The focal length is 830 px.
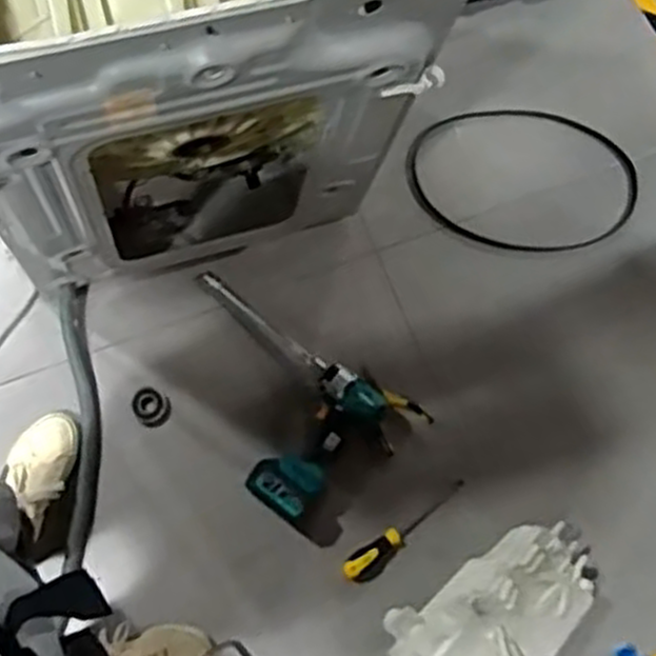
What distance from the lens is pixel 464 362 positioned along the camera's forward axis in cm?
151.5

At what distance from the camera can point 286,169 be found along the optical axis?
4.901 ft

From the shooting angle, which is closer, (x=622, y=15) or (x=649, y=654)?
(x=649, y=654)

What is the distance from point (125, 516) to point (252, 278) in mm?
435

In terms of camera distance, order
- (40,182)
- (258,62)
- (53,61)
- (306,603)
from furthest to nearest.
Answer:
(306,603), (40,182), (258,62), (53,61)

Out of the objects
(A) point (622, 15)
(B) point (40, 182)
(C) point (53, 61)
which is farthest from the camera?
(A) point (622, 15)

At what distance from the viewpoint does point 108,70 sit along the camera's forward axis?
0.756m

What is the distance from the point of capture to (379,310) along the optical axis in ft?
4.929

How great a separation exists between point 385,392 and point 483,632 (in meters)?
0.382

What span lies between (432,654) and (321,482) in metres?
0.284

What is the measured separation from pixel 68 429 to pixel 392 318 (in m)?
0.580

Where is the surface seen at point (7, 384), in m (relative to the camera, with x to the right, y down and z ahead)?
(-0.535, 0.090, 1.383)

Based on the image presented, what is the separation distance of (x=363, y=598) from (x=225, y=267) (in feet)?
1.874

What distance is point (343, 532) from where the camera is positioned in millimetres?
1428

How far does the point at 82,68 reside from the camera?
2.442ft

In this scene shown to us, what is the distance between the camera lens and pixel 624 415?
151.5 cm

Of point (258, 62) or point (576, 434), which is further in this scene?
point (576, 434)

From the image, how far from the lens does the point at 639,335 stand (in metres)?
1.536

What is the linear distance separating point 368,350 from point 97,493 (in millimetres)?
505

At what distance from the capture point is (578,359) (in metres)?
1.523

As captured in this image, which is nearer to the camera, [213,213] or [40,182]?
[40,182]

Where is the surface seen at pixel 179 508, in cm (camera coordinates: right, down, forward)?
(-24.3, 28.0, 139.0)

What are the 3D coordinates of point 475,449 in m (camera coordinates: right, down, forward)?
(0.244, 0.194, 1.489)
